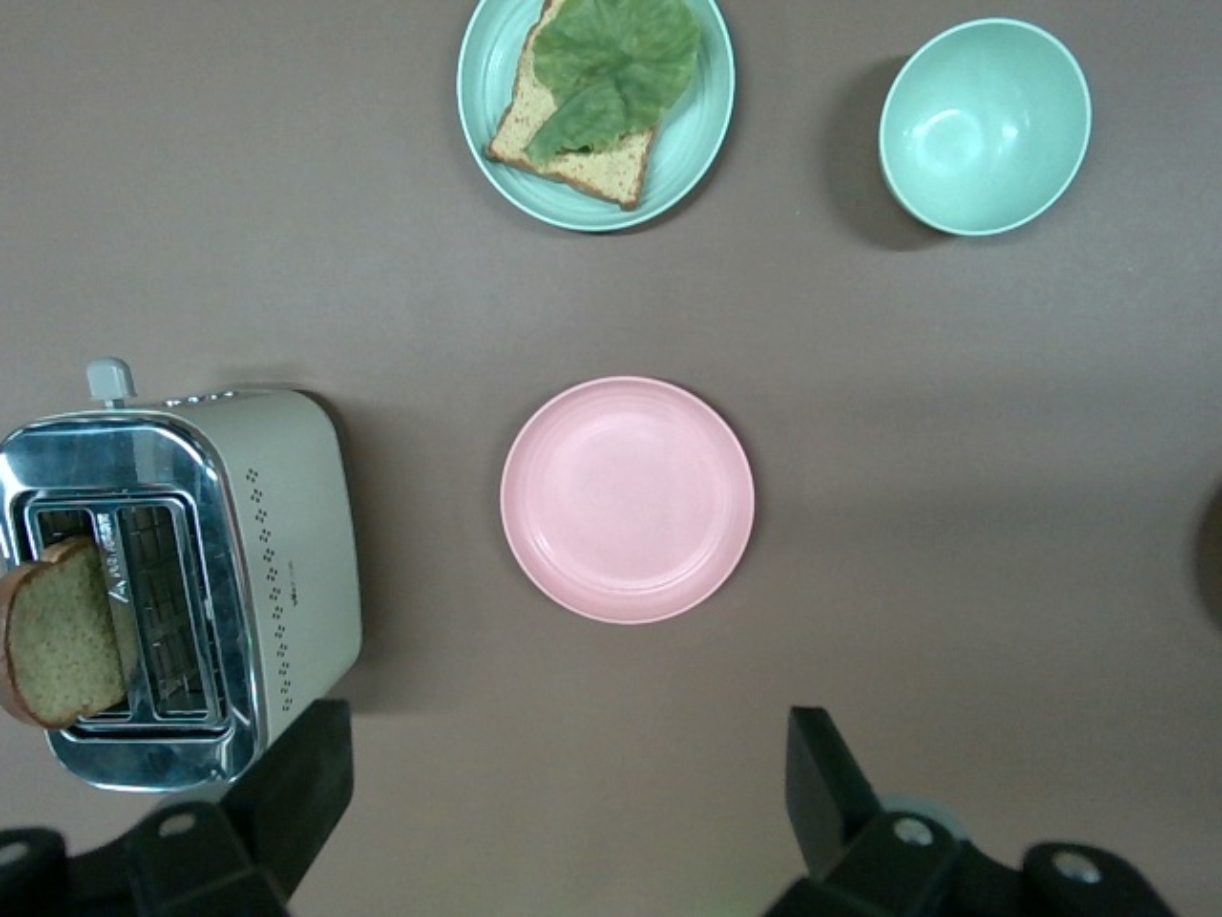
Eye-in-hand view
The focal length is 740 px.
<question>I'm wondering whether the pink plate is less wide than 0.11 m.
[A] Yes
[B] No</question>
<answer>B</answer>
